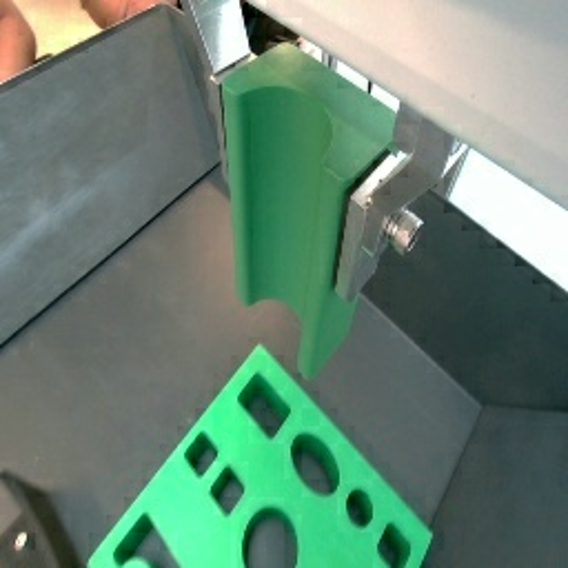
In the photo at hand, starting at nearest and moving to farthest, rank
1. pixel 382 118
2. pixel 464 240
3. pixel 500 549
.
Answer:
1. pixel 382 118
2. pixel 500 549
3. pixel 464 240

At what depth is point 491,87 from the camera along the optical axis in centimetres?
6.4

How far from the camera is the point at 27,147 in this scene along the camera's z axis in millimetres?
464

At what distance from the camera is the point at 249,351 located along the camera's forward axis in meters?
0.460

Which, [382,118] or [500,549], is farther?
[500,549]

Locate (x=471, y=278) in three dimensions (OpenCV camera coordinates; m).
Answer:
(0.215, -0.005, 0.381)

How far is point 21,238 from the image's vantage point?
0.458 meters

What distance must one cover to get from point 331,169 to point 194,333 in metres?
0.394

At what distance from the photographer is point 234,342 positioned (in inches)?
18.28

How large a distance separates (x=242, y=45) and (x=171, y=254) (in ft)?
1.362

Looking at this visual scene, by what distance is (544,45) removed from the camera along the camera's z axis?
57 mm

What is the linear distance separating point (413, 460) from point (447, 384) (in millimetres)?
93

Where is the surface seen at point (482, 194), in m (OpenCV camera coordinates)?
(0.368, -0.121, 0.616)

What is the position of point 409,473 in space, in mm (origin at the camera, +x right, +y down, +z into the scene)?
(153, 165, 399)

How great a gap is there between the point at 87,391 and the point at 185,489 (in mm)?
180

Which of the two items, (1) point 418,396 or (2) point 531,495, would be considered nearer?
(2) point 531,495

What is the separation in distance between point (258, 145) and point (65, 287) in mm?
454

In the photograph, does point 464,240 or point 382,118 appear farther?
point 464,240

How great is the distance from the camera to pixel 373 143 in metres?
0.111

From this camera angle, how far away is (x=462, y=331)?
0.415 meters

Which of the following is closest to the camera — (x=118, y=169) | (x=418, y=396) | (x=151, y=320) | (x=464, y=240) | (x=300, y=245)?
(x=300, y=245)

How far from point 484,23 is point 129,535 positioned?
387 mm

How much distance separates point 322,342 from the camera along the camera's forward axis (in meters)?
0.161
